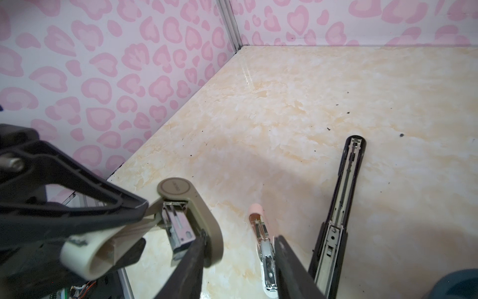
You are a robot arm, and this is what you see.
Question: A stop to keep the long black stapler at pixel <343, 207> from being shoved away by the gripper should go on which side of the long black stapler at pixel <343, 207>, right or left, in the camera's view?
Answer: right

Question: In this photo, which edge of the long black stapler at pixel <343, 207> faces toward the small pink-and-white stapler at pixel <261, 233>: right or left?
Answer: left

